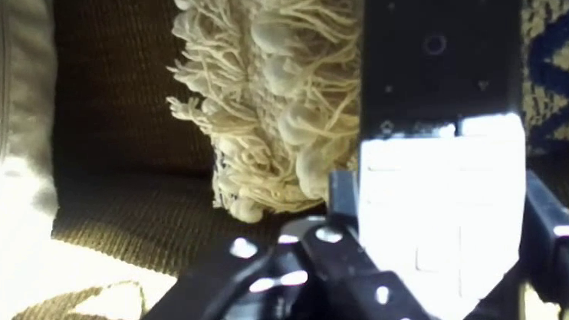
the remote at (442, 46) z-depth (inches) ... 5.8
the spot at (226, 285) z-depth (inches) ... 4.2
the spot at (4, 262) z-depth (inches) ... 9.5
the spot at (159, 275) z-depth (inches) ... 10.3
the spot at (503, 182) z-depth (inches) ... 5.5
the spot at (238, 85) z-depth (inches) ... 9.6
the spot at (295, 8) depth estimate (inches) ... 8.4
